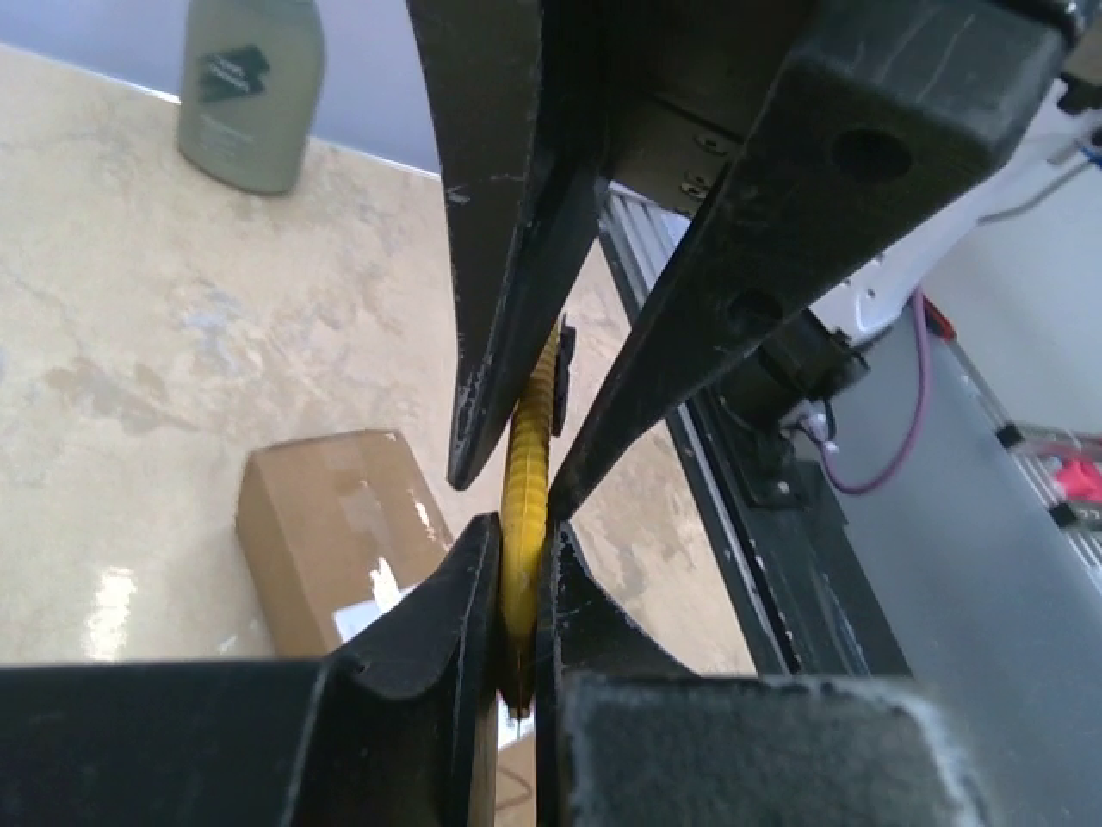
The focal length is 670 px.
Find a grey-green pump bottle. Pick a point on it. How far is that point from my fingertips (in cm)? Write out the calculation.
Where the fingertips would meet: pixel (524, 530), depth ≈ 14.8 cm
Grey-green pump bottle: pixel (253, 52), depth ≈ 41.1 cm
Ahead = object depth − fingertip depth = 41.1 − 14.8 = 26.3 cm
Right of the fingertips ≈ -18.3 cm
Down from the fingertips ≈ -25.1 cm
Straight-line distance = √(ahead² + right² + down²) = √(26.3² + (-18.3)² + (-25.1)²) = 40.7 cm
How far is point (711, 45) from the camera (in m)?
0.09
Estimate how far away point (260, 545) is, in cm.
30.4
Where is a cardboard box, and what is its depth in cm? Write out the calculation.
Position in the image: (341, 529)
Edges: (250, 566), (435, 502)
Span in pixels = √((435 − 250)² + (566 − 502)²) = 196 px
Real span ≈ 9.2 cm
Depth = focal length × real span ÷ span in pixels = 670 × 9.2 ÷ 196 = 31.4 cm
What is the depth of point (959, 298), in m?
2.05
